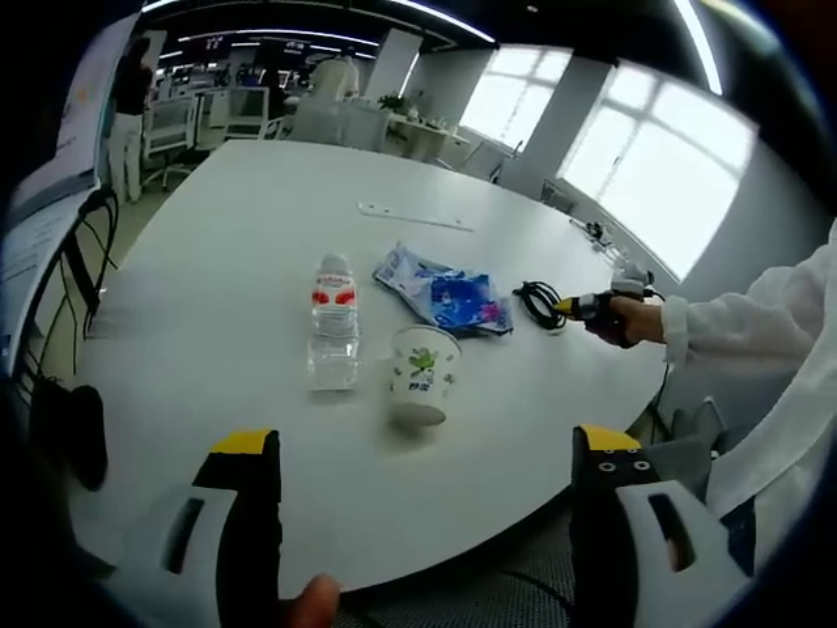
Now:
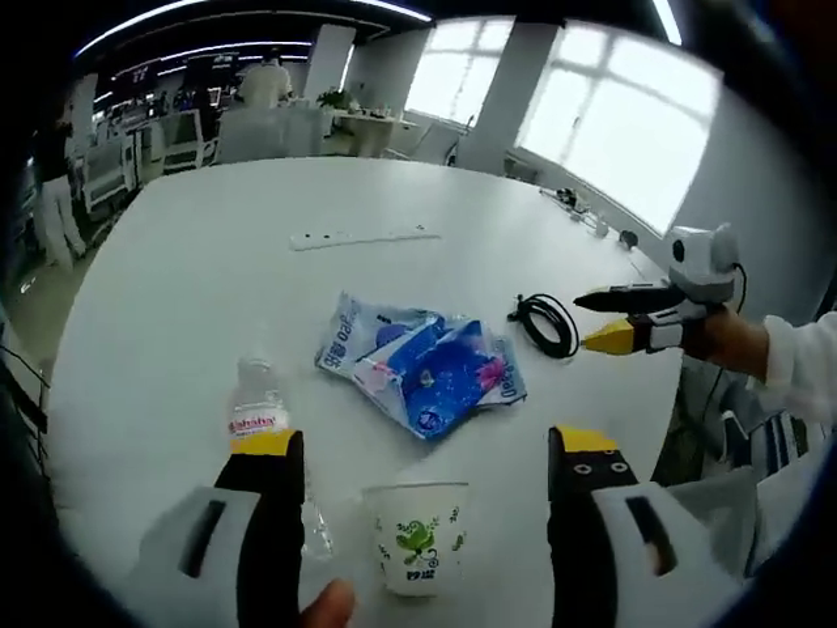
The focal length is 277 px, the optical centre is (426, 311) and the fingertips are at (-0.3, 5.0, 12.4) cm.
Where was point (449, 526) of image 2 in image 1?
[444, 362]
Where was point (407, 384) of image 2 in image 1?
[434, 294]
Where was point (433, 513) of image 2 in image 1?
[436, 348]
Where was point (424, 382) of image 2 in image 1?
[444, 300]
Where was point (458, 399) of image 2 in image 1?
[464, 317]
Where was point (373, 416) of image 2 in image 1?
[407, 315]
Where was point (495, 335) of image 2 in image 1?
[499, 297]
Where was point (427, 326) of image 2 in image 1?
[452, 274]
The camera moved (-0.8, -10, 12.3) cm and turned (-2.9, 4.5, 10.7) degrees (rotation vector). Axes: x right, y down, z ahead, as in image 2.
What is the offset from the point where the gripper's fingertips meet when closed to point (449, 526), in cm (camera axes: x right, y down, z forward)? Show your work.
In image 1: (444, 362)
Lens distortion: too large to triangulate
Depth ≈ 13.2 cm
Right of the camera ≈ 1.4 cm
Down from the camera ≈ 13.2 cm
Offset = (right, down, depth) − fingertips = (1.4, 13.2, 13.2) − (-0.3, 5.0, 12.4) = (1.7, 8.2, 0.8) cm
Between the fingers? no
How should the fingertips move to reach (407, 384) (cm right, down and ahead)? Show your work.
In image 1: (434, 294)
Lens distortion: small
With the camera's turn undone = (434, 294) rotated by (2.9, -4.5, -10.7) degrees = (408, 281)
Parallax in y = 281 − 384 = -103 px
Pixels from centre = 281 − 311 = -30 px
Depth = (focal length × move down − pixels from centre × move ahead) ÷ parallax = (277 × (-10) − (-30) × 12.3) ÷ (-103) = (-2770 − (-369)) ÷ (-103) = -2401 ÷ (-103) = 23.3 cm
Right of the camera ≈ -1.6 cm
Down from the camera ≈ 6.3 cm
Offset = (right, down, depth) − fingertips = (-1.6, 6.3, 23.3) − (-0.3, 5.0, 12.4) = (-1.3, 1.3, 10.9) cm
Between the fingers? no
